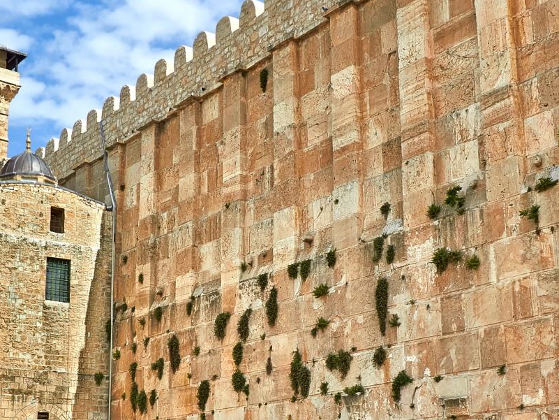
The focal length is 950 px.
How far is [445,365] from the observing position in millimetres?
16306

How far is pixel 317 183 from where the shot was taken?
1995 cm

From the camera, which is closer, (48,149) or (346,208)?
(346,208)

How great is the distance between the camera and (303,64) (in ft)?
69.5

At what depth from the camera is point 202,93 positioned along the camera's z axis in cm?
2413

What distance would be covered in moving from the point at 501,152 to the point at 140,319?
38.1ft

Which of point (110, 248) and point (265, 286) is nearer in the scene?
point (265, 286)

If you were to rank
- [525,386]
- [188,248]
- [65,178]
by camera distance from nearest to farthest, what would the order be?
[525,386] < [188,248] < [65,178]

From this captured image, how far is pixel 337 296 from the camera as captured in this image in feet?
61.3

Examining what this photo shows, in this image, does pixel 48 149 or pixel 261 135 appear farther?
pixel 48 149

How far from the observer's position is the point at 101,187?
27.7 meters

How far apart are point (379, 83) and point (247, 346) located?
624 cm

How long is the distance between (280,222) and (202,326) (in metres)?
3.39

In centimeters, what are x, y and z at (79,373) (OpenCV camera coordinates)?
(-532, 433, 2491)

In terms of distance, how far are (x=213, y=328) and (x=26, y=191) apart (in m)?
7.50

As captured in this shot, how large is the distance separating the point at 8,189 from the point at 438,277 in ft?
43.9

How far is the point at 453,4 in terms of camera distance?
18011mm

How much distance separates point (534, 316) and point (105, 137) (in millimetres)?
16052

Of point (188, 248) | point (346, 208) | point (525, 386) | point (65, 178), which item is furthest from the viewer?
point (65, 178)

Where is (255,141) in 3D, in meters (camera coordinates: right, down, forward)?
(-0.55, -1.56, 22.10)

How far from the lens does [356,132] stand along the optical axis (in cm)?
1923

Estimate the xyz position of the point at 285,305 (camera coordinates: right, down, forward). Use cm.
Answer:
(13, 200, 1986)

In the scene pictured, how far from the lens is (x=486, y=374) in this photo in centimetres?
1563
